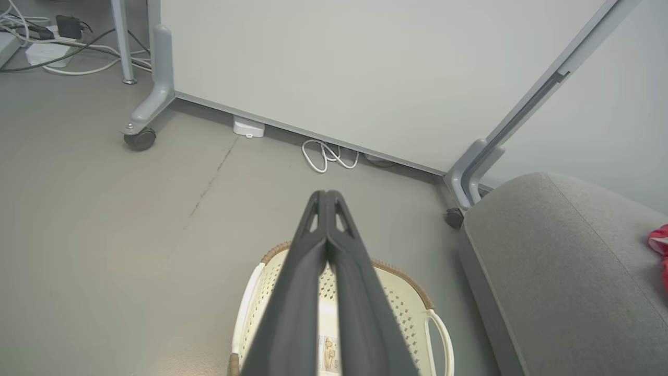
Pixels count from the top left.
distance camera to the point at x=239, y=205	24 in
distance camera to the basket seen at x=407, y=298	18 in
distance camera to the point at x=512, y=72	26 in
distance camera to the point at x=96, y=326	15 in
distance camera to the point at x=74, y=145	22 in
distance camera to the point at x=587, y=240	17 in
